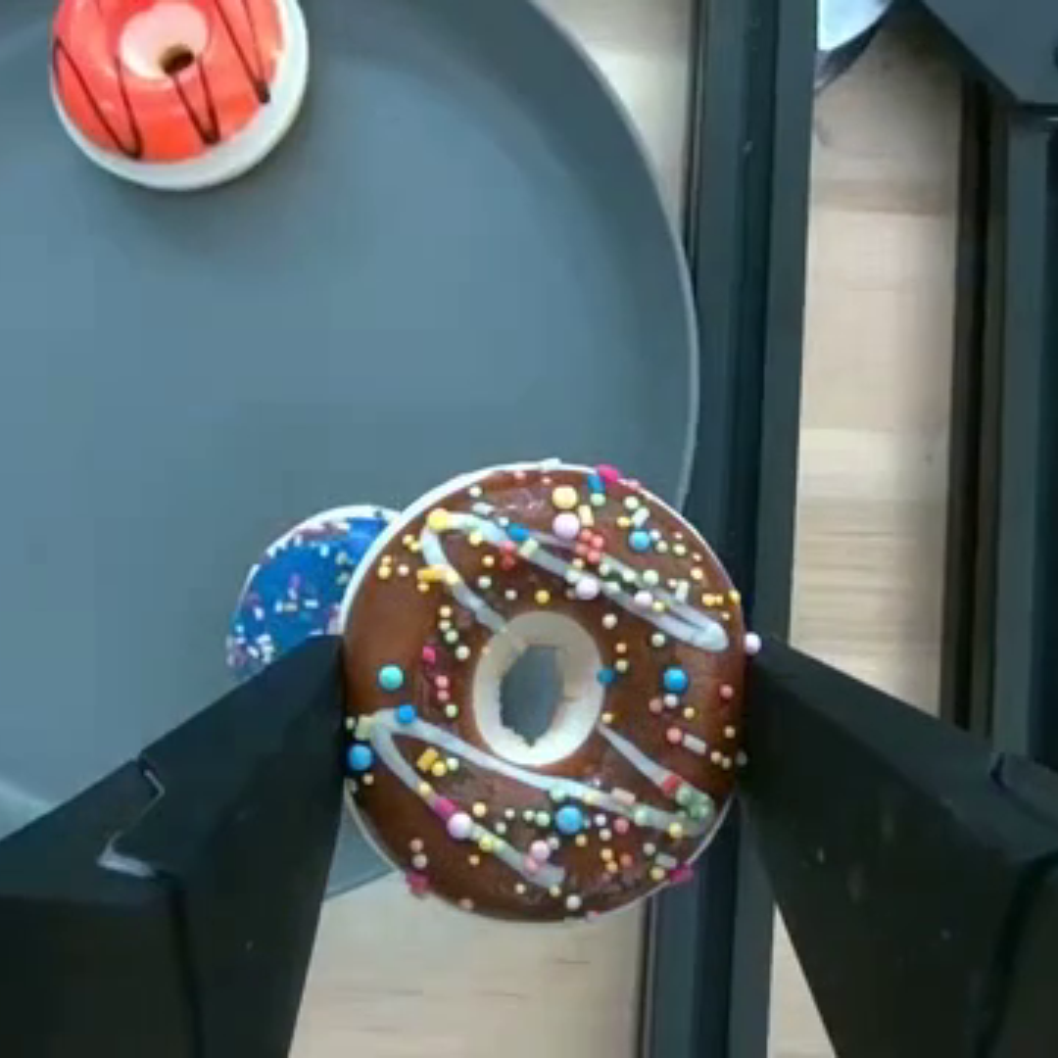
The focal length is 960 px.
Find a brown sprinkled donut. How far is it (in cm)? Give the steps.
Location: (539, 827)
Endpoints: (551, 462), (551, 918)
Size in pixels = 918 - 462 = 456 px
True size ~ 4.6 cm
Distance = focal length * true size / size in pixels = 960 * 4.6 / 456 = 9.7 cm
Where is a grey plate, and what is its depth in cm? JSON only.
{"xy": [22, 377], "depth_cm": 19.3}
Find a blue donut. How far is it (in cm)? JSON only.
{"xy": [298, 583], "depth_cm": 16.8}
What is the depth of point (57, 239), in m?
0.194
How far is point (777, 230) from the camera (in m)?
0.171
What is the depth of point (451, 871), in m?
0.094
